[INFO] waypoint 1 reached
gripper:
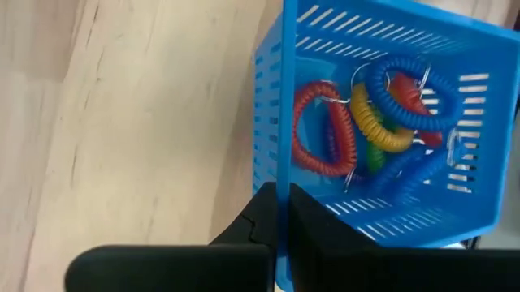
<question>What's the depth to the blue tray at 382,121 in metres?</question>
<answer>0.169 meters.</answer>
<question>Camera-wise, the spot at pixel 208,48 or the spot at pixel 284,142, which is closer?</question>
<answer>The spot at pixel 284,142.</answer>
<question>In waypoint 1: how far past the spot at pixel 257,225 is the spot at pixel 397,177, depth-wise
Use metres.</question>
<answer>0.110 meters.</answer>
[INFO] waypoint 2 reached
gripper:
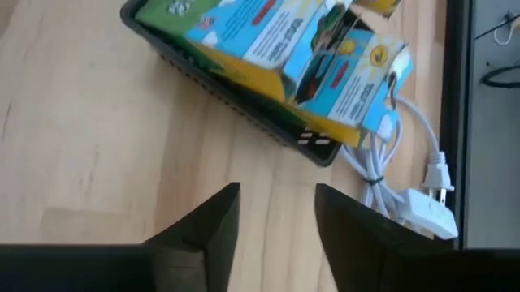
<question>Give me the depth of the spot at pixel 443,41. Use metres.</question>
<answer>0.301 meters.</answer>
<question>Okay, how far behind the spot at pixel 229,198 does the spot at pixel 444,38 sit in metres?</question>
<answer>0.216 meters.</answer>
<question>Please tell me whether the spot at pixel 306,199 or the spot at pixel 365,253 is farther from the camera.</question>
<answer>The spot at pixel 306,199.</answer>
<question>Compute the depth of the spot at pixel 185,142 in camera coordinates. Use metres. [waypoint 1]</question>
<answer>0.191 meters.</answer>
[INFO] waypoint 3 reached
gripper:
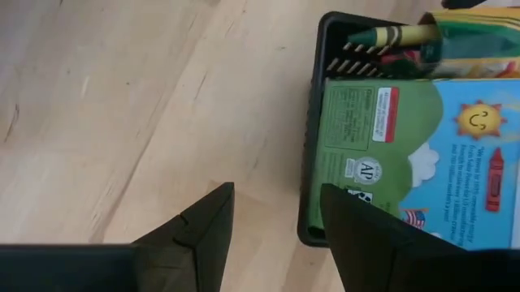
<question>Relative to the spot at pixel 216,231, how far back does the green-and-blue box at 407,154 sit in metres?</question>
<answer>0.035 meters.</answer>
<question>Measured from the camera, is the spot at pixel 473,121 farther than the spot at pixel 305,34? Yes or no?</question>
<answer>No.</answer>
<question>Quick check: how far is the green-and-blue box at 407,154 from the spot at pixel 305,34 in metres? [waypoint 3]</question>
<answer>0.110 meters.</answer>
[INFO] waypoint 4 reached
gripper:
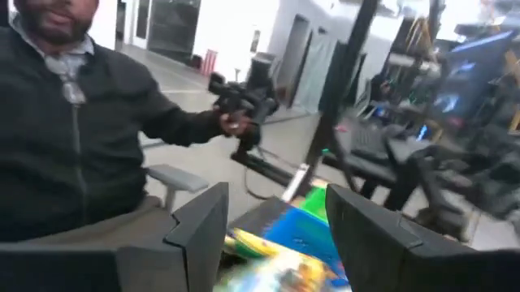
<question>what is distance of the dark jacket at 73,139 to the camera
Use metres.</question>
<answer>0.591 meters.</answer>
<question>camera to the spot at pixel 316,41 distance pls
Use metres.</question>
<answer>4.225 meters.</answer>
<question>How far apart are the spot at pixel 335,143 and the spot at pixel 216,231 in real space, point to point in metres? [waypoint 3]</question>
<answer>0.072 meters.</answer>
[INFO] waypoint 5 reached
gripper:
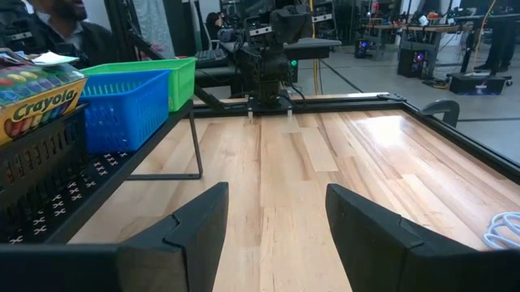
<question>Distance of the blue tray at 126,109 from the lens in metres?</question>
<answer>0.216 meters.</answer>
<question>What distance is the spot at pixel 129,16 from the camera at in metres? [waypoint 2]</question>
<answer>0.144 meters.</answer>
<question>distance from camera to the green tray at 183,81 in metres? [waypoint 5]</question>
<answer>0.350 meters.</answer>
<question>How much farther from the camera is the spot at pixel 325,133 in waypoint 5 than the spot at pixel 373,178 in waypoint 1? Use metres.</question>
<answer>0.417 meters.</answer>
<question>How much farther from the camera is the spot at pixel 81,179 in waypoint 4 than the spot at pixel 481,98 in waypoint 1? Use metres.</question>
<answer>0.455 meters.</answer>
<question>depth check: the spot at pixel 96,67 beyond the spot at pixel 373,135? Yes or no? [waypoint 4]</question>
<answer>No.</answer>
